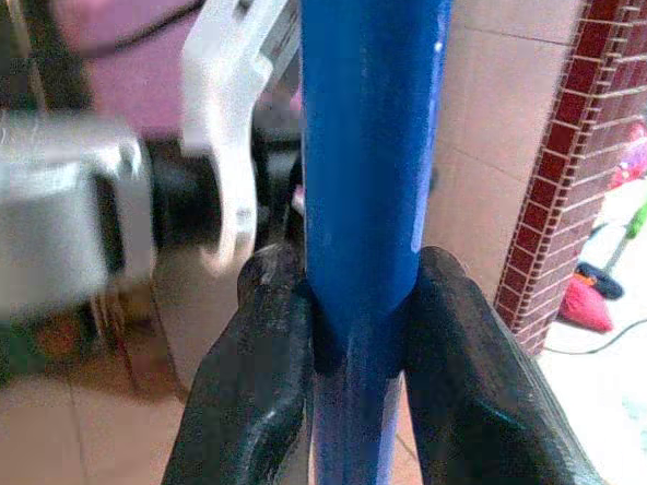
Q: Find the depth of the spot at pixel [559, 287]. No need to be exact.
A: About 0.91 meters from the camera.
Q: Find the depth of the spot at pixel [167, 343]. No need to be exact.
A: About 0.88 meters from the camera.
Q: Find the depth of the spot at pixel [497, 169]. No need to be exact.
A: About 0.90 meters from the camera.
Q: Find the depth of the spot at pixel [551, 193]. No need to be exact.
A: About 0.79 meters from the camera.
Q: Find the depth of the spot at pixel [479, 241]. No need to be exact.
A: About 1.00 meters from the camera.
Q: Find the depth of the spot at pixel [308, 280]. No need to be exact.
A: About 0.08 meters from the camera.
